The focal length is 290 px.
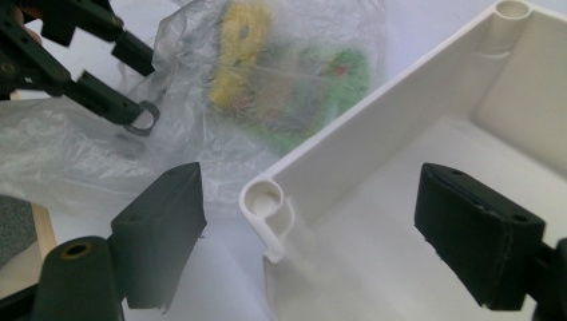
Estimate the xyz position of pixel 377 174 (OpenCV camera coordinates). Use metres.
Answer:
(0.067, 0.010, 0.204)

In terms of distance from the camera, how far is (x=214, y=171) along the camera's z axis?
22.0cm

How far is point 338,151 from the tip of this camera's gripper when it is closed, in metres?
0.043

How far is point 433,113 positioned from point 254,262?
0.160 meters

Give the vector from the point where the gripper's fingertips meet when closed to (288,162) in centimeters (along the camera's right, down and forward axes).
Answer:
(-0.7, -0.6, 1.6)

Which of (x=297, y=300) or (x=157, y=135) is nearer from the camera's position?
(x=297, y=300)

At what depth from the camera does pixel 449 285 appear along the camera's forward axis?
0.540 feet

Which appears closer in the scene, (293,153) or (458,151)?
(293,153)

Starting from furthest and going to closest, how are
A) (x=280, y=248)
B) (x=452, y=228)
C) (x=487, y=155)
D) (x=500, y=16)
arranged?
(x=487, y=155)
(x=500, y=16)
(x=280, y=248)
(x=452, y=228)

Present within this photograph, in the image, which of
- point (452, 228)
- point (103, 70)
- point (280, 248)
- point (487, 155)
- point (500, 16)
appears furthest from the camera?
point (103, 70)

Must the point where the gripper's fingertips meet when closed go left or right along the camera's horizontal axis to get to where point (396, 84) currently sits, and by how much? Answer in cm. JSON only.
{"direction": "right", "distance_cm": 4.7}

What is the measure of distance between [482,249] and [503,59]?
164 millimetres

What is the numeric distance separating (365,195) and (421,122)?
64 mm

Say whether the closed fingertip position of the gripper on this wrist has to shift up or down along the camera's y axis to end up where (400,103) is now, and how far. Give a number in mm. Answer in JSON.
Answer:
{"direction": "up", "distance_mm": 38}

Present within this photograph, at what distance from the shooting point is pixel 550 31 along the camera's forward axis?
0.157 metres

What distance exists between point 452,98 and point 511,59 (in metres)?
0.039

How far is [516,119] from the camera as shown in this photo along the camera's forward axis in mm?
193

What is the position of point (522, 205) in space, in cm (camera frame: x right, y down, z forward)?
(15.0, 2.8, 18.0)

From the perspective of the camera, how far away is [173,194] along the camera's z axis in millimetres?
79

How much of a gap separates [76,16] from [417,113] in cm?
24.1

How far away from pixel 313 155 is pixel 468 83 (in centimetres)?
13.7

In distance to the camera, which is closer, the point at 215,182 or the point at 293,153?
the point at 293,153

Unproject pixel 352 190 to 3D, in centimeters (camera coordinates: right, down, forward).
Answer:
(4.8, 2.1, 19.9)

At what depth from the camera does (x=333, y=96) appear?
0.241m

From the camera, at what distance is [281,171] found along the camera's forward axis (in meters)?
0.127

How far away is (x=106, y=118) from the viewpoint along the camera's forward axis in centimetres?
19.6

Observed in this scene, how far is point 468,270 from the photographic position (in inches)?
2.92
